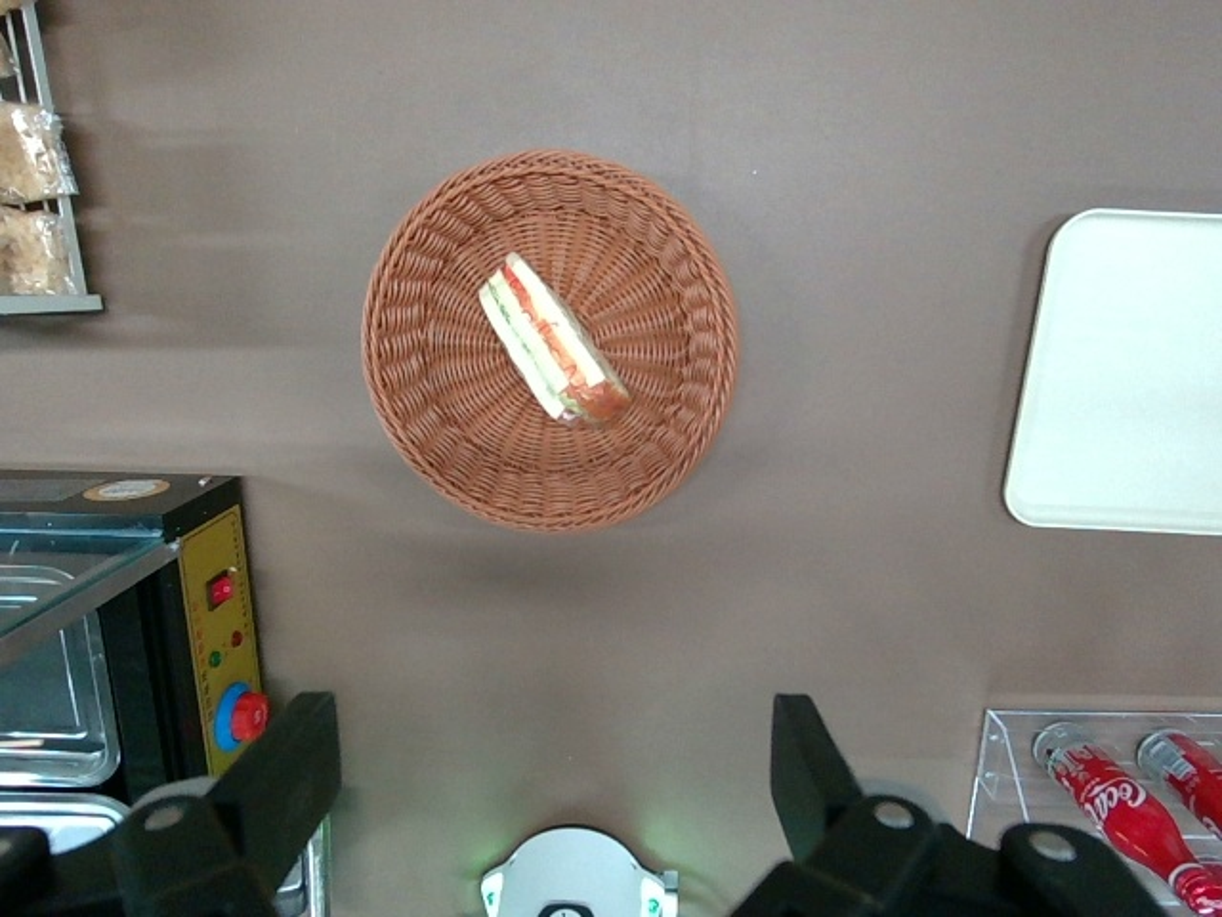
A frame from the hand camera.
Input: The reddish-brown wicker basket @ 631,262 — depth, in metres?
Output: approximately 0.595 m
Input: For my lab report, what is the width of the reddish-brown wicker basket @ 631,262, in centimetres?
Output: approximately 28.8 cm
